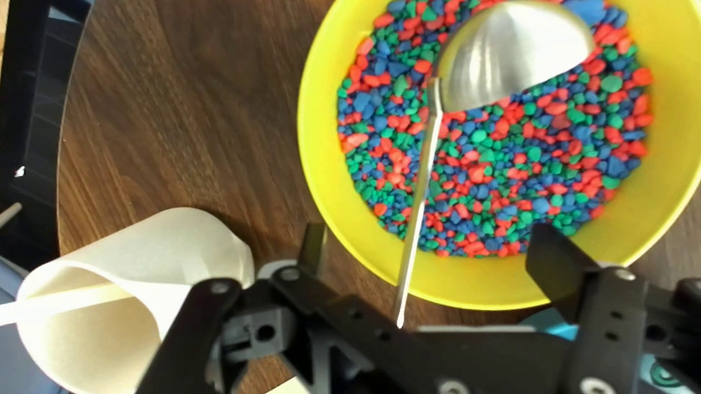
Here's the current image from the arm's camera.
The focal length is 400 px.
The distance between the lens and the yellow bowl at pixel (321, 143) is 203 mm.
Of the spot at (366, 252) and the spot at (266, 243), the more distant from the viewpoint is the spot at (266, 243).
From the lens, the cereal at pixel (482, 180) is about 215 mm away.
